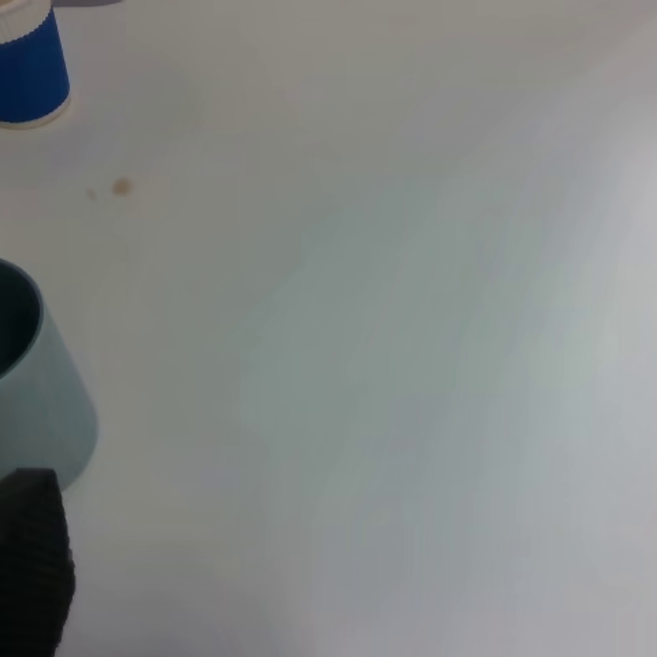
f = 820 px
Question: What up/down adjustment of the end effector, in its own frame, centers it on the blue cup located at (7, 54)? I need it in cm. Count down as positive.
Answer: -4.1

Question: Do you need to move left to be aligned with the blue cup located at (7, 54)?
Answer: yep

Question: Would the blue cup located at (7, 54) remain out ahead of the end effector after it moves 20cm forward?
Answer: yep

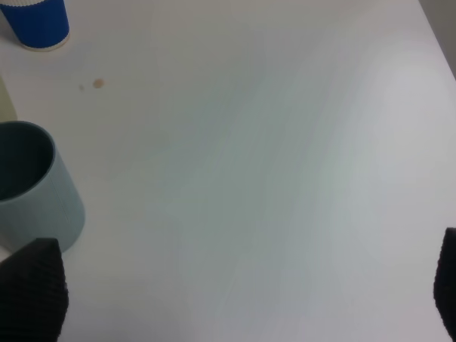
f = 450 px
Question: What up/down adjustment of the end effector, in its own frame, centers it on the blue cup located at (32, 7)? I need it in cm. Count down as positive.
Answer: -4.2

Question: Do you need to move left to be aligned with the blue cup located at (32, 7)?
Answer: yep

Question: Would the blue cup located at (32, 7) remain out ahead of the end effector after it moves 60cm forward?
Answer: nope

